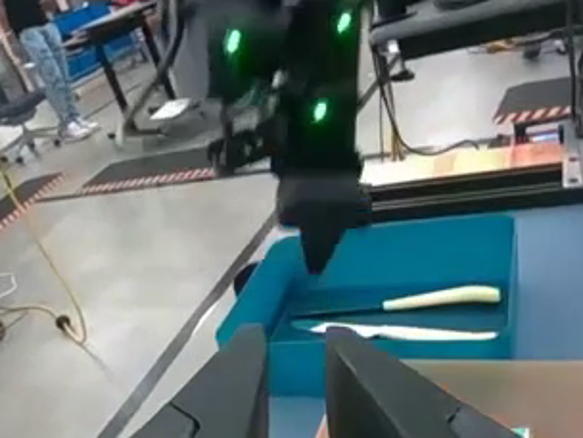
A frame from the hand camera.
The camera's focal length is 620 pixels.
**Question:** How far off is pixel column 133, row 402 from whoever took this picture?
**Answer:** ~2.01 metres

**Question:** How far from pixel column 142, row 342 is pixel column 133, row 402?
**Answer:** ~0.33 metres

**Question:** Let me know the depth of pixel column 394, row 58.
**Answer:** ~1.14 metres

